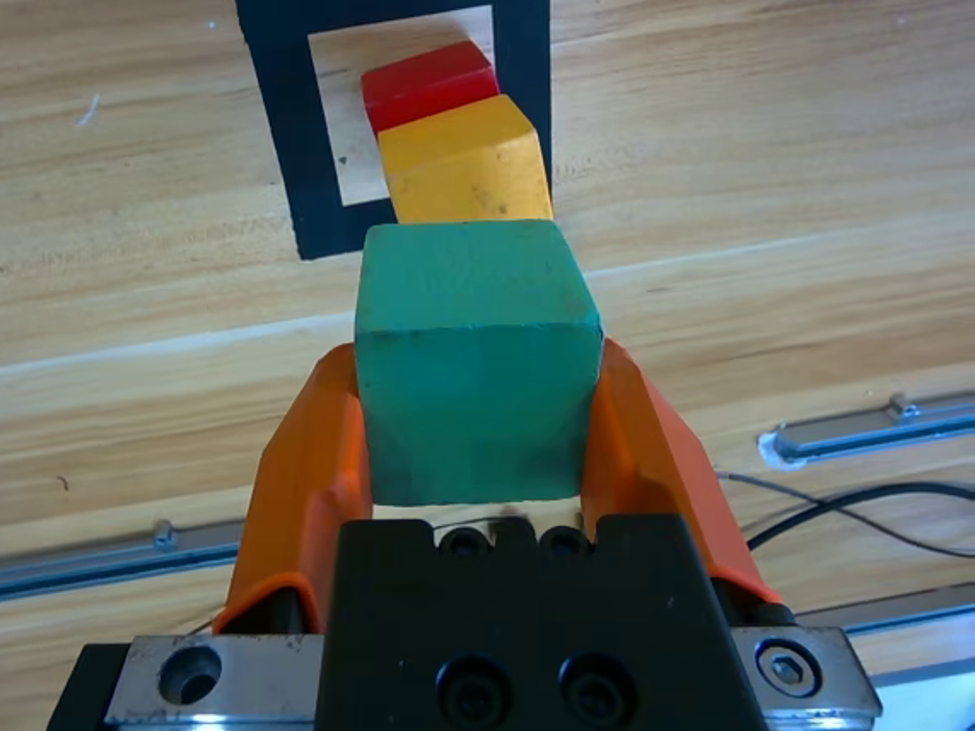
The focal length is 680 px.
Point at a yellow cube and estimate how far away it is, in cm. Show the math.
Position in the image: (467, 163)
Endpoints: (388, 185), (540, 153)
Apparent size = √((540 − 388)² + (185 − 153)²) = 155 px
Real size ≈ 4.0 cm
Distance = focal length × real size ÷ apparent size = 680 × 4.0 ÷ 155 = 17.5 cm
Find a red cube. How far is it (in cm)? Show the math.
Position in the image: (429, 82)
Endpoints: (365, 105), (489, 64)
Apparent size = √((489 − 365)² + (105 − 64)²) = 131 px
Real size ≈ 3.8 cm
Distance = focal length × real size ÷ apparent size = 680 × 3.8 ÷ 131 = 19.7 cm
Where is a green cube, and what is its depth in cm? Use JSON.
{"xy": [473, 357], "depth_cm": 10.9}
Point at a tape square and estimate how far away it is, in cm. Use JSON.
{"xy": [280, 82], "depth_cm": 23.0}
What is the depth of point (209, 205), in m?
0.252
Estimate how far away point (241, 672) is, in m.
0.073
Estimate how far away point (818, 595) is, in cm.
45.3
